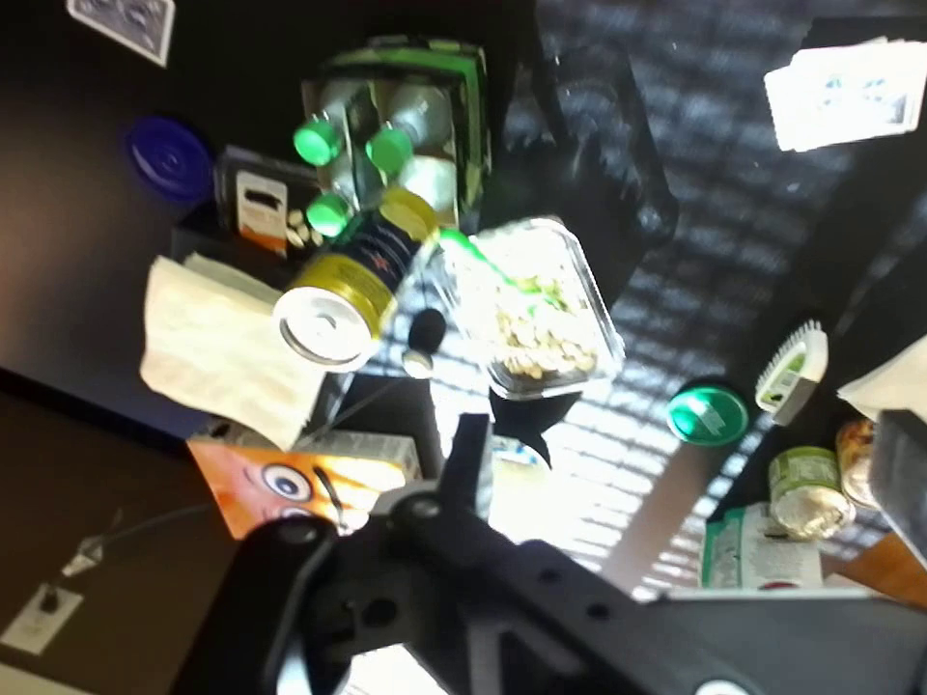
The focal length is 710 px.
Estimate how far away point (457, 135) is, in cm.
55.4
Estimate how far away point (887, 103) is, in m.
0.556
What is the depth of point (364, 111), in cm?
50.9
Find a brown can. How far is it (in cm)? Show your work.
Pixel: (855, 460)
Edges: (854, 421), (857, 504)
Size in pixels = √((857 − 854)² + (504 − 421)²) = 83 px
Physical size ≈ 8.8 cm
Depth = focal length × physical size / size in pixels = 710 × 8.8 / 83 = 75.3 cm
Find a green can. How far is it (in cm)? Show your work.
Pixel: (807, 491)
Edges: (790, 449), (822, 539)
Size in pixels = √((822 − 790)² + (539 − 449)²) = 96 px
Physical size ≈ 10.7 cm
Depth = focal length × physical size / size in pixels = 710 × 10.7 / 96 = 79.1 cm
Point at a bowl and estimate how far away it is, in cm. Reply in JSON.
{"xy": [519, 483], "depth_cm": 84.8}
